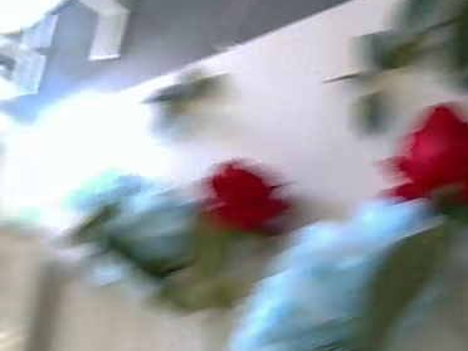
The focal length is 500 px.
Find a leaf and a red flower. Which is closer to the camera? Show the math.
Leaf: pixel (405, 271), depth ≈ 32.0 cm
Red flower: pixel (233, 195), depth ≈ 43.5 cm
Compare the depths: 32.0 < 43.5
Closer to the camera: leaf
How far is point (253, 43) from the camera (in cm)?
58.2
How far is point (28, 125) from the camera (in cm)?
319.4
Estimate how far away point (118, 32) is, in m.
2.609
